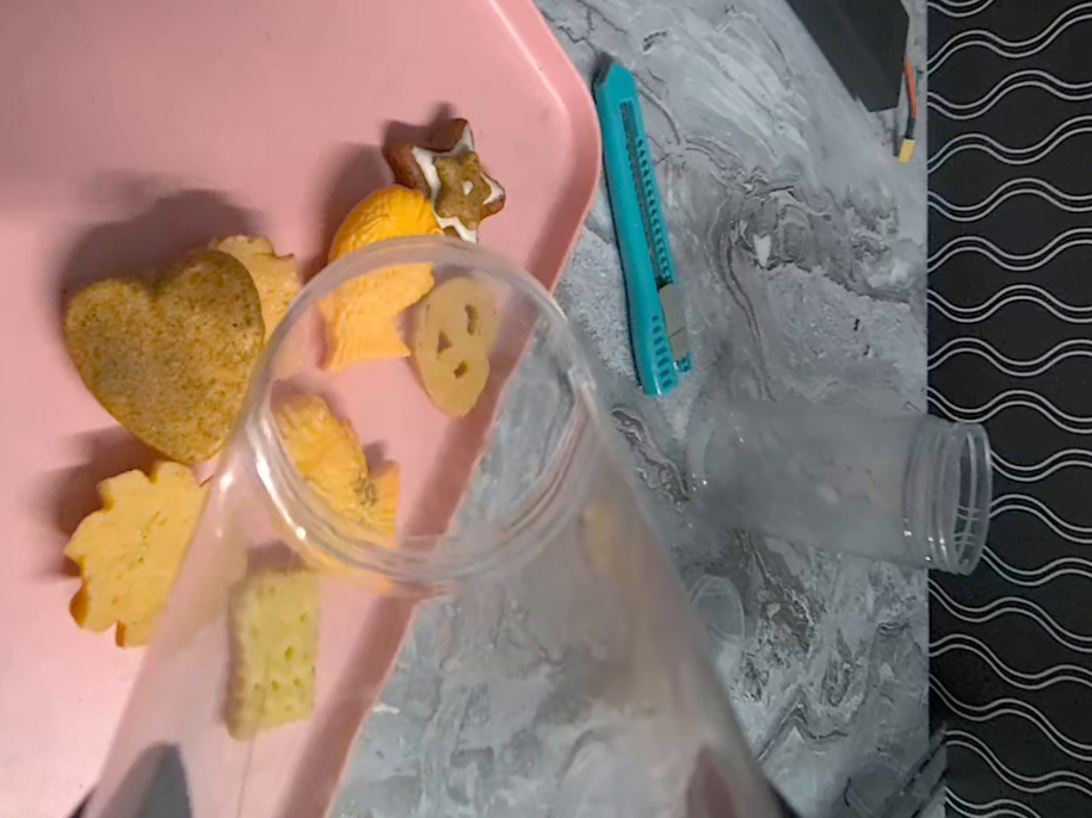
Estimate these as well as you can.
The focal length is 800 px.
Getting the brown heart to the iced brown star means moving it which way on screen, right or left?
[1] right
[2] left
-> [1]
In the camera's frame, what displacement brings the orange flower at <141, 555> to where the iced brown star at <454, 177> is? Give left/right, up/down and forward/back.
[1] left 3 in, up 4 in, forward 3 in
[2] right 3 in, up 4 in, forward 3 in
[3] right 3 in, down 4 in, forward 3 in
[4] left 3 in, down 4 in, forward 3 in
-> [2]
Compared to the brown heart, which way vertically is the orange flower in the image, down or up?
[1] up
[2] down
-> [2]
